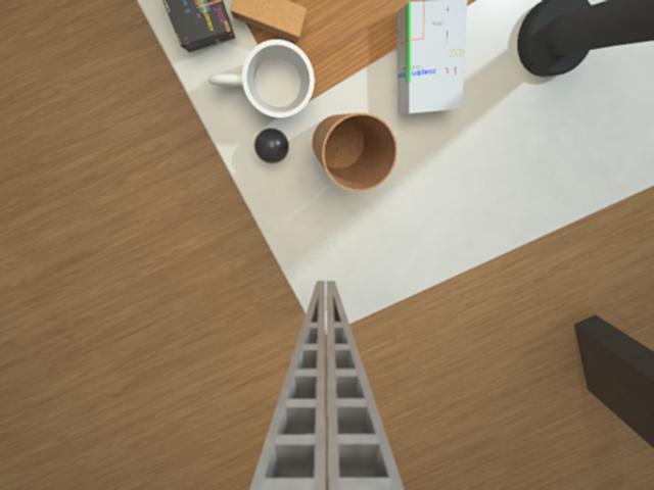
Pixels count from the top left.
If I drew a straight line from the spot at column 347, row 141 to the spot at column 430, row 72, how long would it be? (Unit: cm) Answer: approx. 12.2 cm
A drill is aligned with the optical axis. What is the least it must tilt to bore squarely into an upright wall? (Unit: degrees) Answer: approx. 69 degrees
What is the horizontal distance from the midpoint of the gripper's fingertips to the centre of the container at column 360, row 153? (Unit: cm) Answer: approx. 7.4 cm
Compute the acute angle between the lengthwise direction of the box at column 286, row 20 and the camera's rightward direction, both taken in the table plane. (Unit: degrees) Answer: approx. 18 degrees
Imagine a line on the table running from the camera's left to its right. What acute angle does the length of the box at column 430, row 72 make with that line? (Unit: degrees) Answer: approx. 86 degrees
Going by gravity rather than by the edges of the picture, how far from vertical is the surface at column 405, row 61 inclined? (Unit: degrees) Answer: approx. 2 degrees
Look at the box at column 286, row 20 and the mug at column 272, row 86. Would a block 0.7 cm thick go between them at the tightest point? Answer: yes
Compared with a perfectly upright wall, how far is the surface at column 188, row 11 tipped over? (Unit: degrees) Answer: approx. 90 degrees
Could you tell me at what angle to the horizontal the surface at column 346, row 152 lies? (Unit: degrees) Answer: approx. 0 degrees
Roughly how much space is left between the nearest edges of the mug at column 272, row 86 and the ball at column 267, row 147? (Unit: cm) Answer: approx. 1.7 cm
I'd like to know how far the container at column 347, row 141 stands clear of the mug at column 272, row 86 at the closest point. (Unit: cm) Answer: approx. 2.9 cm
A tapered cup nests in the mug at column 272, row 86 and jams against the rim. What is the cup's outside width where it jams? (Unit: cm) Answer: approx. 6.5 cm
